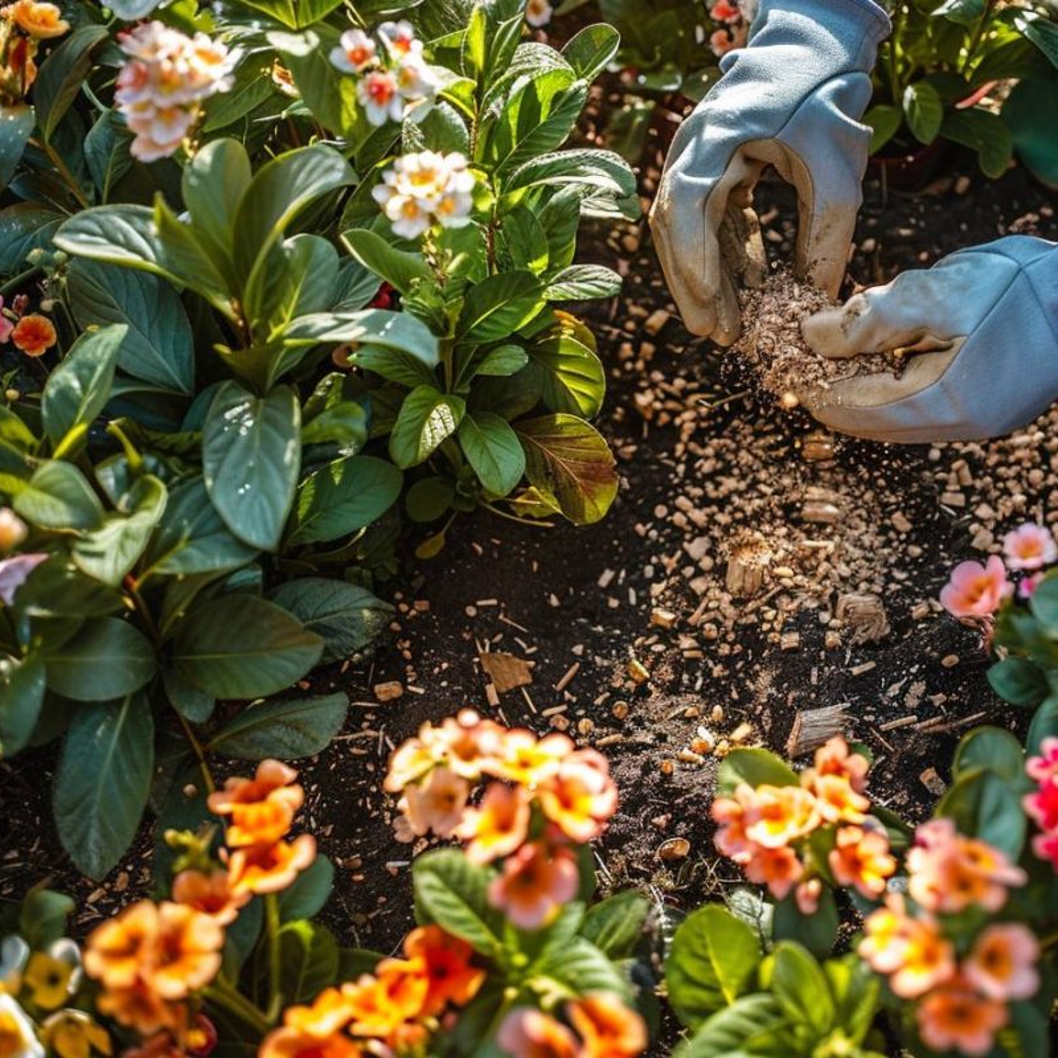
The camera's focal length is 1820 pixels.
**What would the green leaf at <103, 780> measure tip to tip?
Options: 95 mm | 52 mm**
95 mm

**What's the real length of the white flower at <167, 85>, longest dimension?
Options: 262 mm | 559 mm | 58 mm | 123 mm**
58 mm

**Which is at less depth: the white gardening glove at <997, 331> or the flower cluster at <507, 806>?
Options: the white gardening glove | the flower cluster**
the flower cluster

**What width must the gripper clear to close on the green leaf at <103, 780>?
Options: 42 mm | 163 mm | 104 mm | 66 mm**
42 mm

